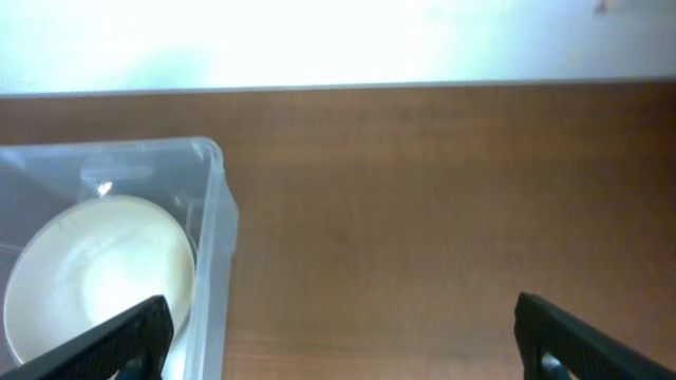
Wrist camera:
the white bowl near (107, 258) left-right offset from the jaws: left by 28.7 cm
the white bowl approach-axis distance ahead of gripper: 27.7 cm
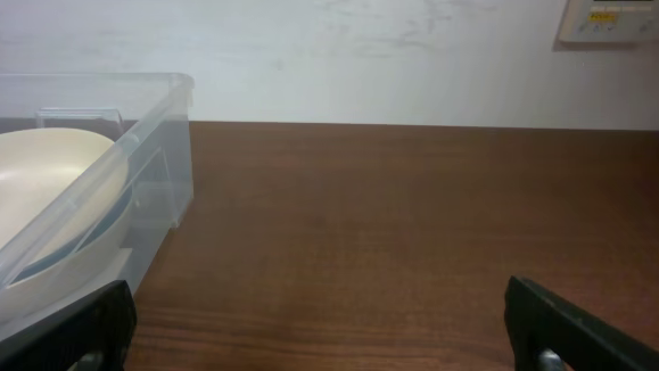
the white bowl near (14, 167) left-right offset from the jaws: left by 30.2 cm
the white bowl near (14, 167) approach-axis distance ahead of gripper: 26.1 cm
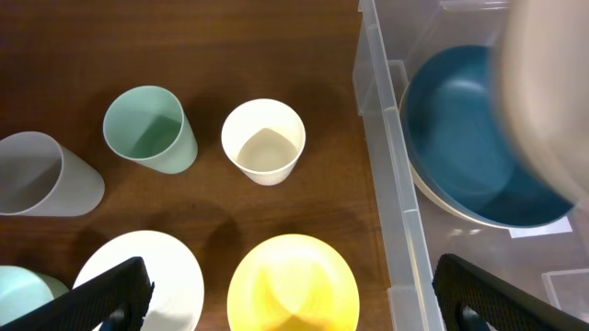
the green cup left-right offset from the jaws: left by 16.8 cm
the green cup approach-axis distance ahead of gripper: 24.8 cm
